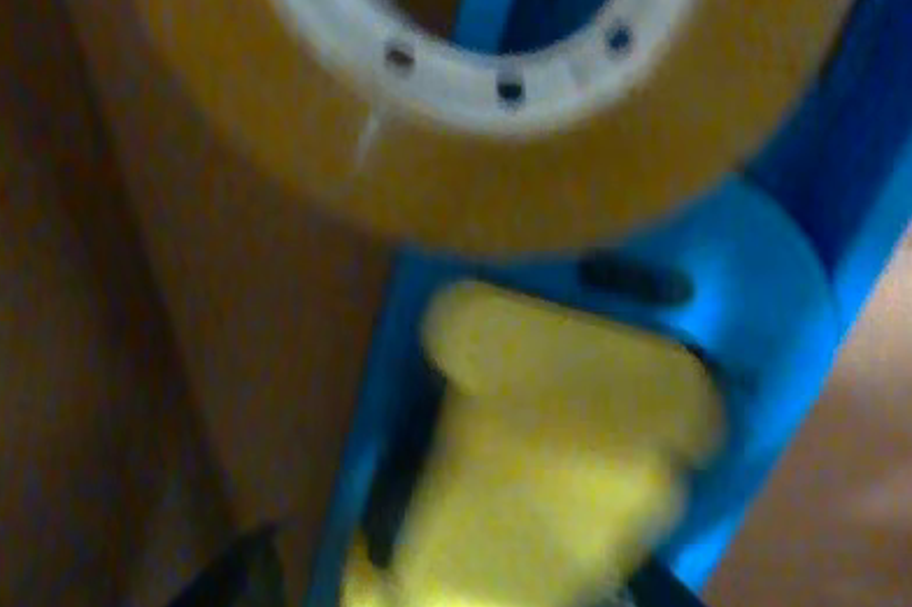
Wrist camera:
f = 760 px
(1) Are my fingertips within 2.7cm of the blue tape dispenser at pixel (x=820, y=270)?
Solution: No
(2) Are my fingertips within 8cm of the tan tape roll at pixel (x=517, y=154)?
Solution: Yes
